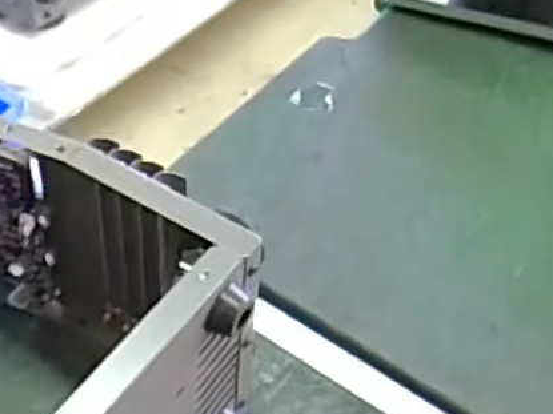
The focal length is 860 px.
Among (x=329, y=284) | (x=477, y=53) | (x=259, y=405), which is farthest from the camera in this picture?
(x=477, y=53)

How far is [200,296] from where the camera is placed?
0.379m

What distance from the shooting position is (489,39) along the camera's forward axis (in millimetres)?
769

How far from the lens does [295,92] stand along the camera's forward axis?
0.700m

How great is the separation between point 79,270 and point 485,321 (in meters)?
0.265

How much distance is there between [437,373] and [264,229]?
0.151 m

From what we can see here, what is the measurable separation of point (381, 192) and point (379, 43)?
0.177 metres

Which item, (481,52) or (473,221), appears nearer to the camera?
(473,221)

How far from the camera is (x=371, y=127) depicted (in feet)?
2.200

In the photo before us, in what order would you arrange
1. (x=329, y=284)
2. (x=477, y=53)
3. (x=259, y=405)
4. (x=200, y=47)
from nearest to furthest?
(x=259, y=405) < (x=329, y=284) < (x=477, y=53) < (x=200, y=47)

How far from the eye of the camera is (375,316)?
0.553 m

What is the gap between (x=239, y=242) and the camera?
40.1cm

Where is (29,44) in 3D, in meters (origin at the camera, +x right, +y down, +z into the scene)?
(-0.209, -0.138, 0.730)

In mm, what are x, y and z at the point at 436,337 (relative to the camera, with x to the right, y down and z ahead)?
(100, 81, 546)

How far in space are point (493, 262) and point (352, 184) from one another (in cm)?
11.4

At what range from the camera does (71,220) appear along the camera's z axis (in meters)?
0.567

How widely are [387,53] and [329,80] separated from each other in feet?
0.195

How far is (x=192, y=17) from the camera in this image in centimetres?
78.7

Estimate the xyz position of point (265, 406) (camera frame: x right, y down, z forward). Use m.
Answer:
(-0.006, 0.115, 0.514)

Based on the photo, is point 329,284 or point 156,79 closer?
point 329,284

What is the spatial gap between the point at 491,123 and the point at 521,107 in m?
0.041

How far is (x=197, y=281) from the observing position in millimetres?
384
